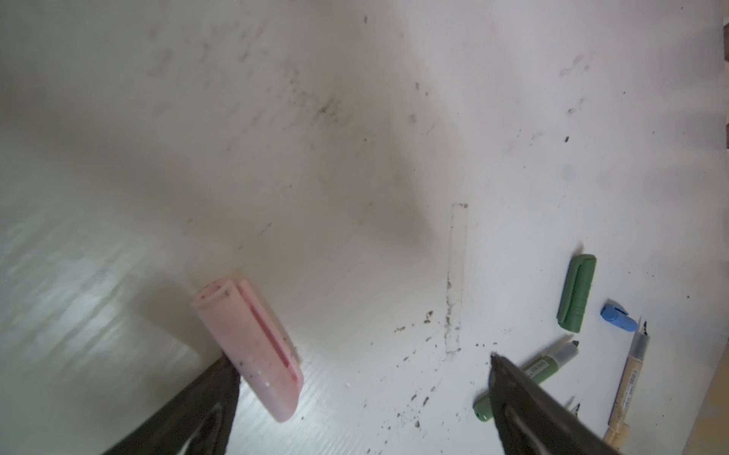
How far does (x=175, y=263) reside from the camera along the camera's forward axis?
0.084 metres

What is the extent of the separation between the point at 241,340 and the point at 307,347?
0.032 metres

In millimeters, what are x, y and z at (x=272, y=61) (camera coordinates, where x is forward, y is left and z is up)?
(88, 32, 54)

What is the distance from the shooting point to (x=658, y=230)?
0.904 ft

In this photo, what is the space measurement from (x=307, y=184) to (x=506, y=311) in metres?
0.154

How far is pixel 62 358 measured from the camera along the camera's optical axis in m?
0.075

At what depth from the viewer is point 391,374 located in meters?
0.134

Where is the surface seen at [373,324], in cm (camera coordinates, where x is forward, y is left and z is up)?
(12.4, -0.5, -4.5)

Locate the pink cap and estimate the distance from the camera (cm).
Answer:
(246, 346), 8.8 cm

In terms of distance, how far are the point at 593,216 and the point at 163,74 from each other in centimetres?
28.2

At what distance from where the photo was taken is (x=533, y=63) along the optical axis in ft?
0.485

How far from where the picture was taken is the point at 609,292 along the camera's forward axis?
0.242m

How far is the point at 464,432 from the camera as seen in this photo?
17.0 cm

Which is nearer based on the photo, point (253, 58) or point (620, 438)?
point (253, 58)

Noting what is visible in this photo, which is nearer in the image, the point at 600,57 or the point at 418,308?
the point at 418,308

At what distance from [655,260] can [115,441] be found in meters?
0.458

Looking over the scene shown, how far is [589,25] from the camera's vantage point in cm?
16.7
